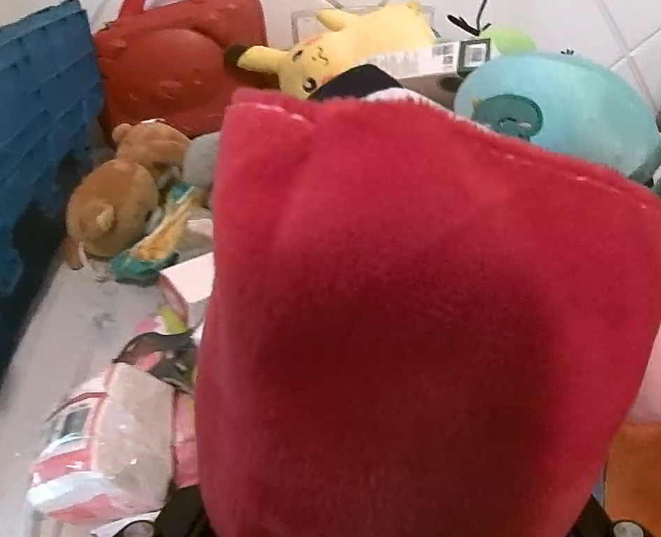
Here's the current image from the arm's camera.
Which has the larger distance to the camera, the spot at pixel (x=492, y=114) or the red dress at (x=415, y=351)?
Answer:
The spot at pixel (x=492, y=114) is farther.
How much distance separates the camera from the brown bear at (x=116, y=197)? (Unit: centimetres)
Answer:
I'd estimate 39.9 cm.
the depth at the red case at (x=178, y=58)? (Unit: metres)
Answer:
Estimated at 0.560 m.
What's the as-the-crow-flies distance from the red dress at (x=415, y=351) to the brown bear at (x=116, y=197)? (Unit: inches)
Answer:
approx 16.7 in
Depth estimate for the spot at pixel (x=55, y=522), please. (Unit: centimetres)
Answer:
The depth is 23.0 cm.
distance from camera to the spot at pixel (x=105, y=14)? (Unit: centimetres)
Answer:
Somewhere near 61.1 cm.
